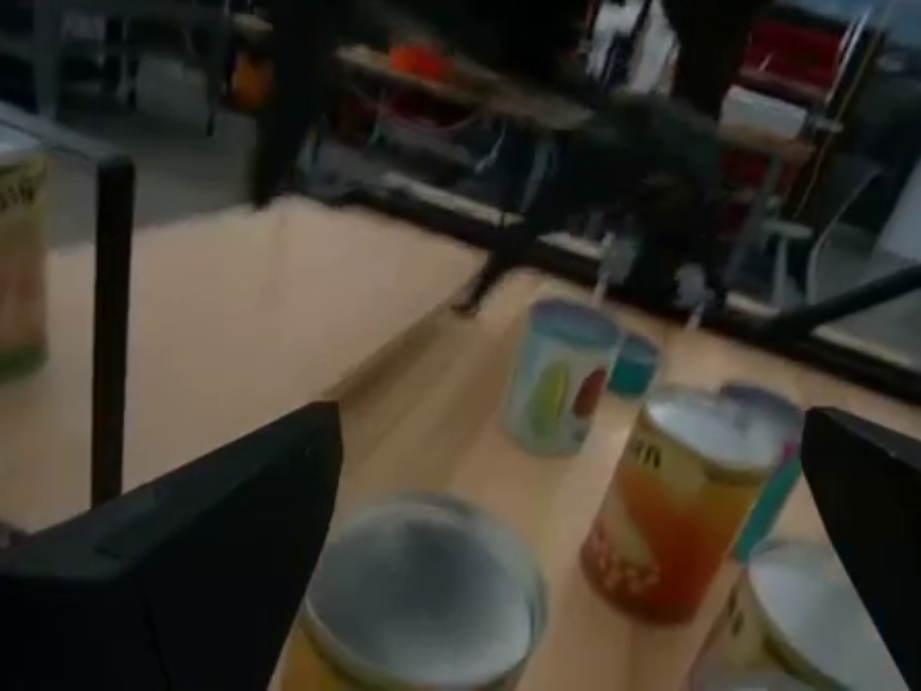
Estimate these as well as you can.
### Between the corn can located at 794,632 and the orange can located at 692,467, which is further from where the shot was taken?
The orange can.

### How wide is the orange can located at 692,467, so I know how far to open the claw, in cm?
5.8 centimetres.

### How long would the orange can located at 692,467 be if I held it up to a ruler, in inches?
4.4 inches.

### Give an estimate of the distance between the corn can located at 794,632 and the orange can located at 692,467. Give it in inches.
3.5 inches.

